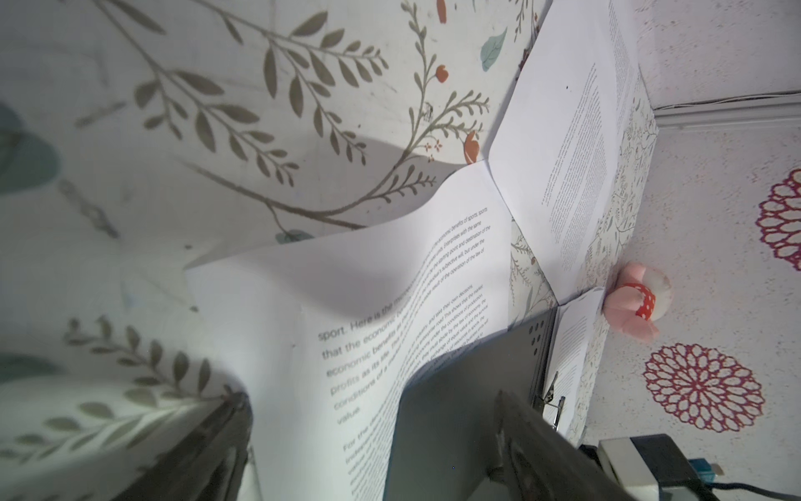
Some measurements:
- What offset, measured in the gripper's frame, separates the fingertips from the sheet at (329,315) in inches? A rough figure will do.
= 1 to the left, 1 up, 1 forward
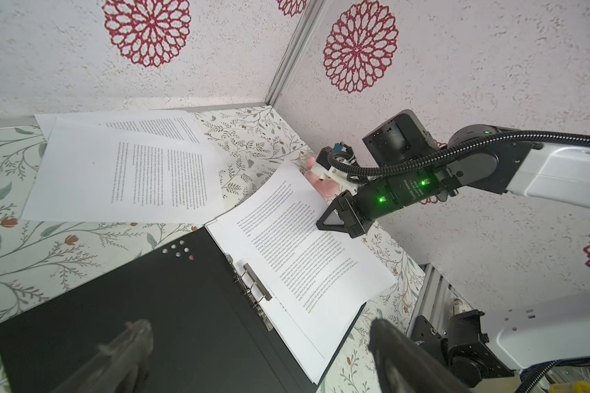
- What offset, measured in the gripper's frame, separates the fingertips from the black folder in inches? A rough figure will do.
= 2 to the left, 9 down, 5 forward
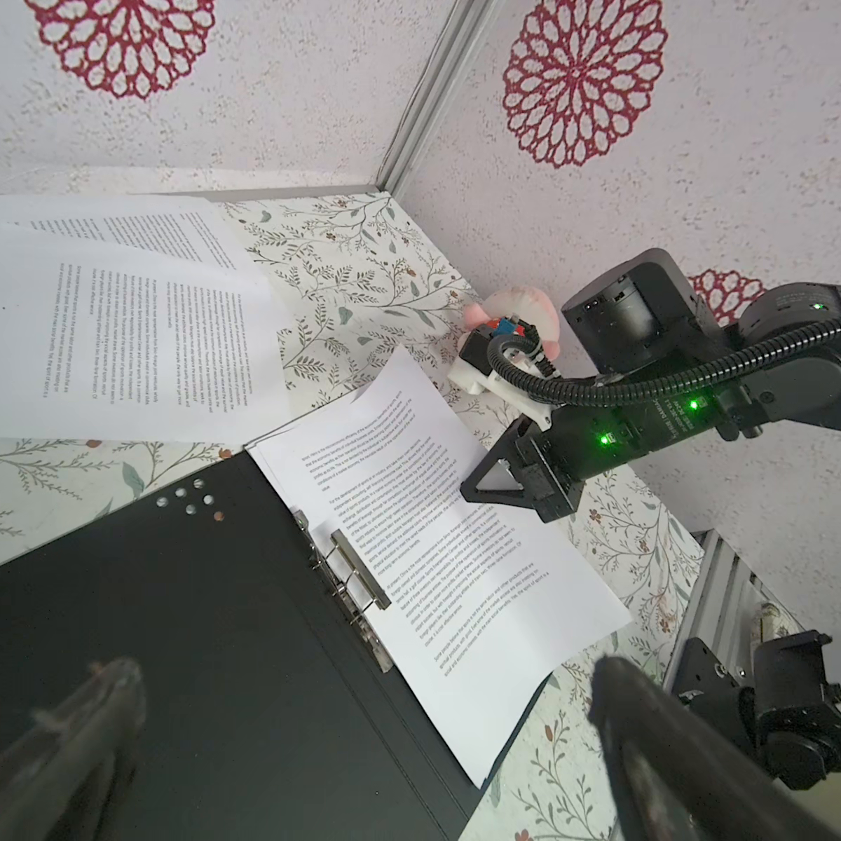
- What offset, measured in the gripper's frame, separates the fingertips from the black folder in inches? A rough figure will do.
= 2 to the left, 9 down, 5 forward
